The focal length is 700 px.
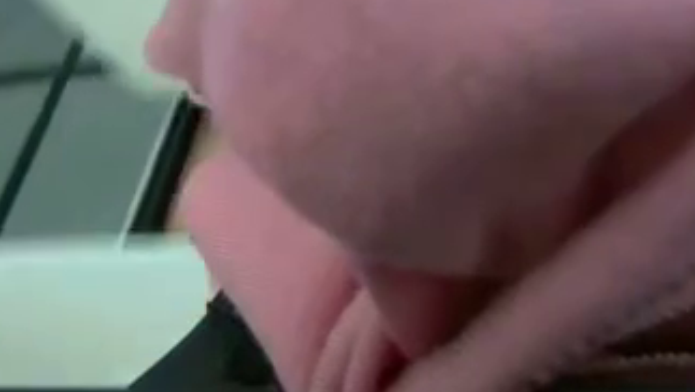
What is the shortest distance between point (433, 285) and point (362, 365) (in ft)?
0.03

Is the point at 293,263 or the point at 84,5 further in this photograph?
the point at 84,5

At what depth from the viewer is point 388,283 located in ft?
0.22

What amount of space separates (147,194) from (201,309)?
26.0 centimetres

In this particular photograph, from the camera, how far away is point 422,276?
0.216 feet

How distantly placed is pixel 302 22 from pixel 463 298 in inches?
1.14

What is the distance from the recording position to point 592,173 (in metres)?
0.06

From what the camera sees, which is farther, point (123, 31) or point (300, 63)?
point (123, 31)

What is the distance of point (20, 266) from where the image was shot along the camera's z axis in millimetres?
364

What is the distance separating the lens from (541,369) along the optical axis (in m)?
0.06

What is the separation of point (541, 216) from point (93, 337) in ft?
1.31

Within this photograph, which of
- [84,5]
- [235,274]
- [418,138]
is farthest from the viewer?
[84,5]

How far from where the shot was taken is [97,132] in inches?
80.72

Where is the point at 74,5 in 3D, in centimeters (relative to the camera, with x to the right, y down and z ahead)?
(-20.4, -14.2, 48.8)

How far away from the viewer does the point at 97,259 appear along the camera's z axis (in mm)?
359

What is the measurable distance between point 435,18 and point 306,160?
16 mm

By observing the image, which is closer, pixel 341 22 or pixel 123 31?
pixel 341 22

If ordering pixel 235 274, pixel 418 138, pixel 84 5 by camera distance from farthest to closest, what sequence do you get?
pixel 84 5, pixel 235 274, pixel 418 138

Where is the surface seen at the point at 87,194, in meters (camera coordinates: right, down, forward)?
(-0.752, -0.001, 1.932)

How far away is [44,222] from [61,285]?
1715mm

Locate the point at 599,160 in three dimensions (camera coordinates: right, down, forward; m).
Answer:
(0.021, -0.003, 0.063)

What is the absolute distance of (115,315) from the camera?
39.4cm

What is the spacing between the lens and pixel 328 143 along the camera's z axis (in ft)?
0.20
